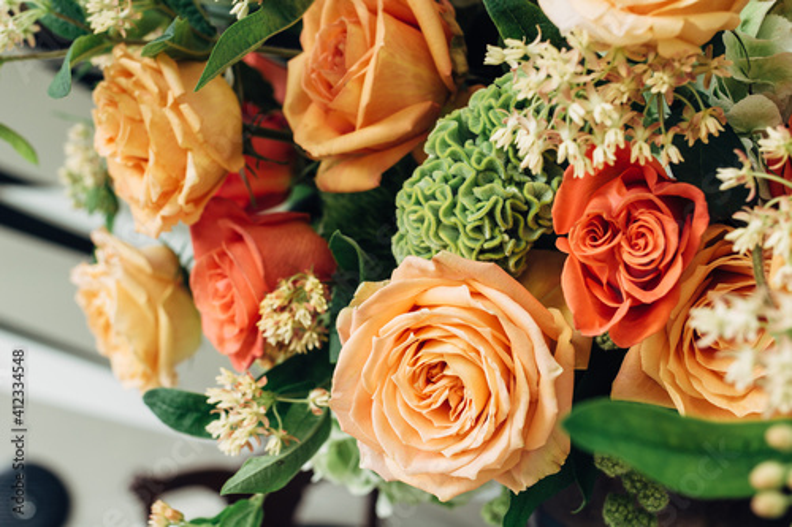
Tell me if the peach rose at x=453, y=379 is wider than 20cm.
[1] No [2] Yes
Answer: [1]
